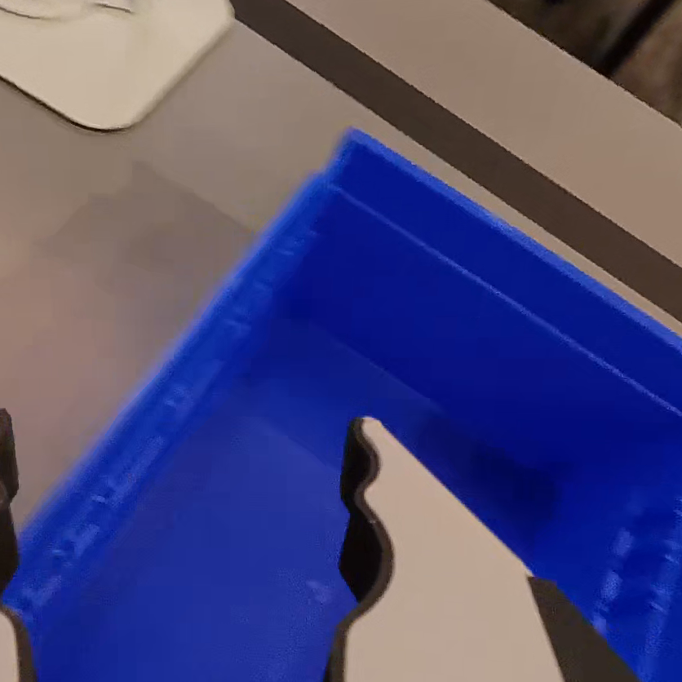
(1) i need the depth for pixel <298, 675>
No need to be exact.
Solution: 11 inches
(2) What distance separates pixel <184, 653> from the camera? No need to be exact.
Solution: 10 inches
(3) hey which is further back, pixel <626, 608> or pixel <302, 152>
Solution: pixel <302, 152>
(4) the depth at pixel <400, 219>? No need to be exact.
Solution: 13 inches
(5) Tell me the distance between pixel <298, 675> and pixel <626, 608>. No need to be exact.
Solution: 5 inches
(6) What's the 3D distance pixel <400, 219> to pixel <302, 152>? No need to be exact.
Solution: 6 inches
